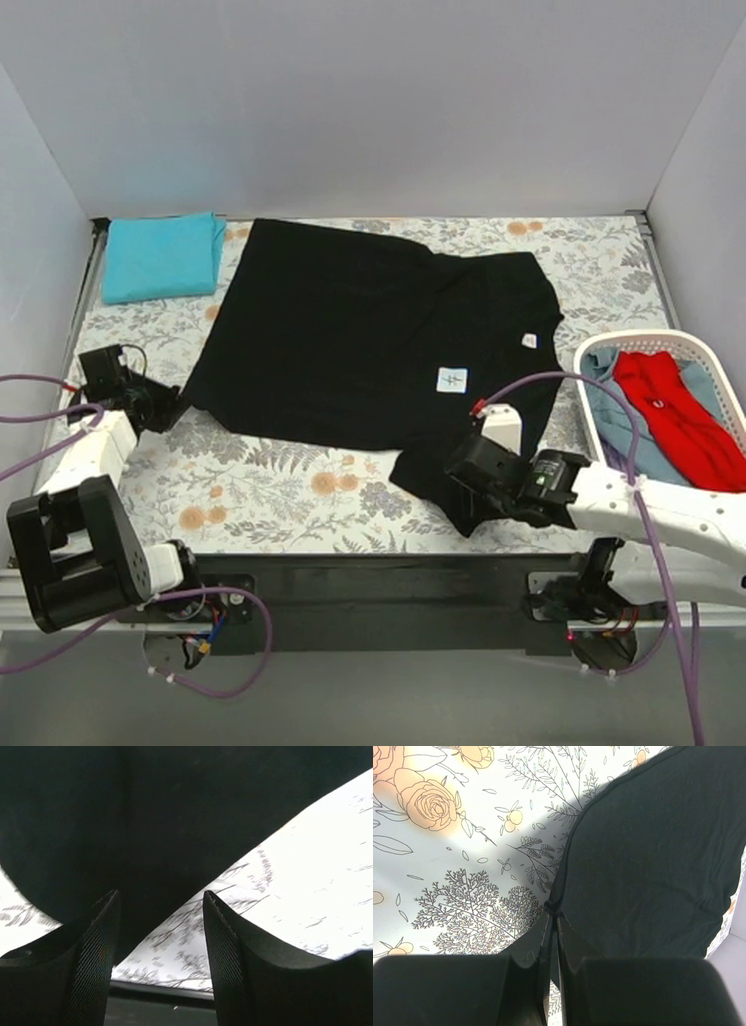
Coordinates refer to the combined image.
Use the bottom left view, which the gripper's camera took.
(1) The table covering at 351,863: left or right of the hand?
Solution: Right
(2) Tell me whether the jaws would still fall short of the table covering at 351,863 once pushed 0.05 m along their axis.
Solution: No
